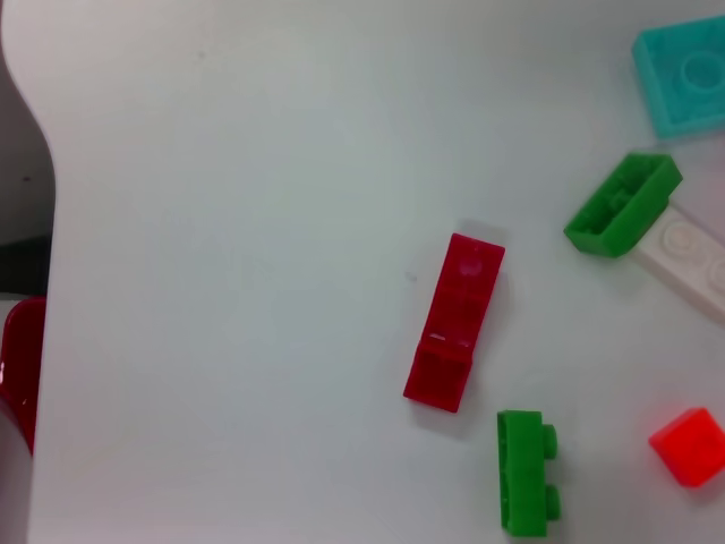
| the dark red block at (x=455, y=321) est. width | 1.5 centimeters |
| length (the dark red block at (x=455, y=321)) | 4.9 centimeters |
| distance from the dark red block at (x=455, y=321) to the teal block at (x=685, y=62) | 10.3 centimeters |
